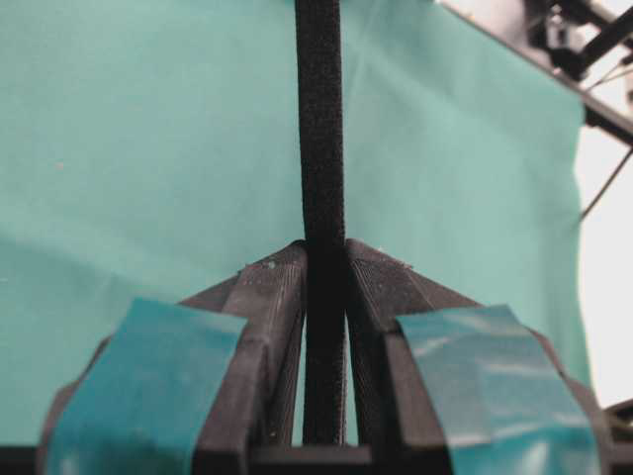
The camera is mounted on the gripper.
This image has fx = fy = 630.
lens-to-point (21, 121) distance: 37.2 cm.
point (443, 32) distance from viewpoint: 63.3 cm.
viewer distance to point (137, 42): 45.3 cm.
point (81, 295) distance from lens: 34.2 cm.
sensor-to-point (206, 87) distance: 46.4 cm.
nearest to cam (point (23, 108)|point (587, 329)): Point (23, 108).
